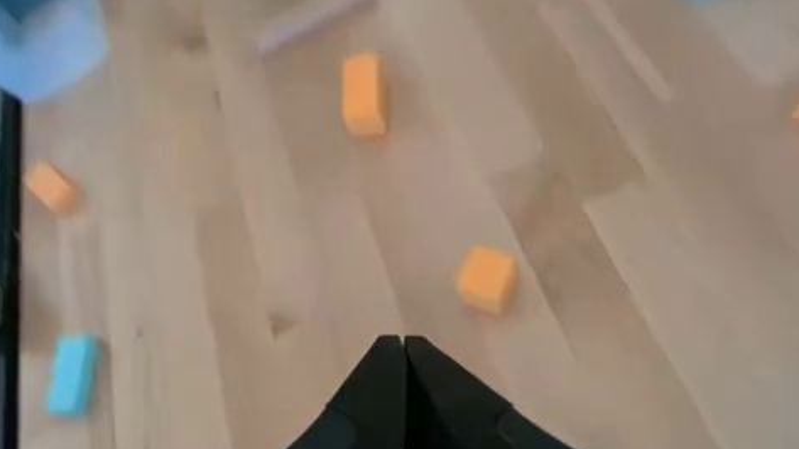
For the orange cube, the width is 38 mm.
